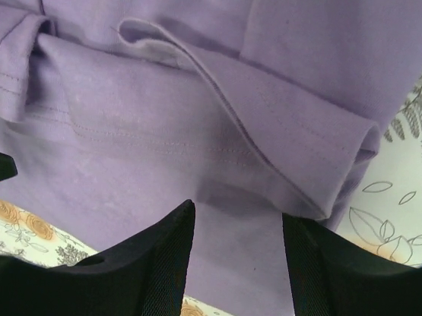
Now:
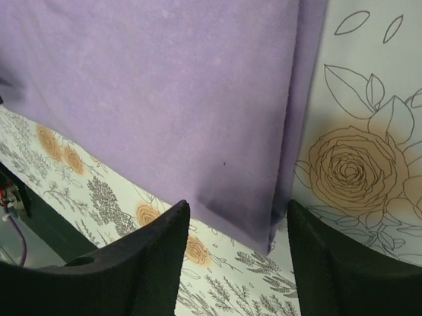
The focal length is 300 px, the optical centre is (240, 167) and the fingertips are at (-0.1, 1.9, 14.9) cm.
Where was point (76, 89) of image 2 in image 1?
[74, 184]
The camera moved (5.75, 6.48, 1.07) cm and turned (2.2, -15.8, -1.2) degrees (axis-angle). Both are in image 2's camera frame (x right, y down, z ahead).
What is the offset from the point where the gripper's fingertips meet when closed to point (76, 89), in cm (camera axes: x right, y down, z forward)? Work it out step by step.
Same point in image 1: (74, 184)
Lens distortion: small
With the camera's turn undone = (74, 184) rotated by (-2.2, 15.8, 1.2) degrees = (169, 191)
Disparity in y = 191 − 89 = 102 px
Pixels from centre = 191 − 167 = 24 px
Depth = (focal length × move down − pixels from centre × move ahead) / disparity = (300 × 6.48 − 24 × 1.07) / 102 = (1944 − 25.68) / 102 = 1918.32 / 102 = 18.8 cm
Right of the camera ≈ -10.5 cm
Down from the camera ≈ -4.9 cm
From the fingertips = (right, down, depth) − fingertips = (-10.5, -4.9, 18.8) − (-0.1, 1.9, 14.9) = (-10.4, -6.8, 3.9) cm
Between the fingers? no
